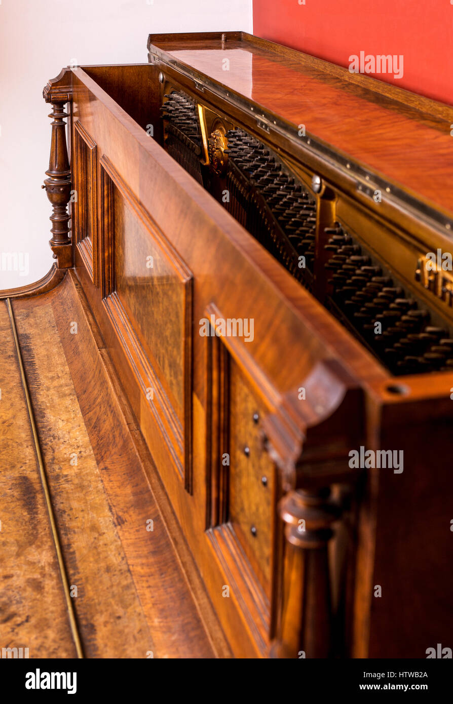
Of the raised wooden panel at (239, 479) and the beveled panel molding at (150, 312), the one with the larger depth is the beveled panel molding.
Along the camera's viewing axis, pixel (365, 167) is 1.58m out.
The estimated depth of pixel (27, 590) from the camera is 1.65m.
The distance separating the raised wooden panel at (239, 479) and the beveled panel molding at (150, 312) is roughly 0.43m.
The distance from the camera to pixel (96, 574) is 1.67m.
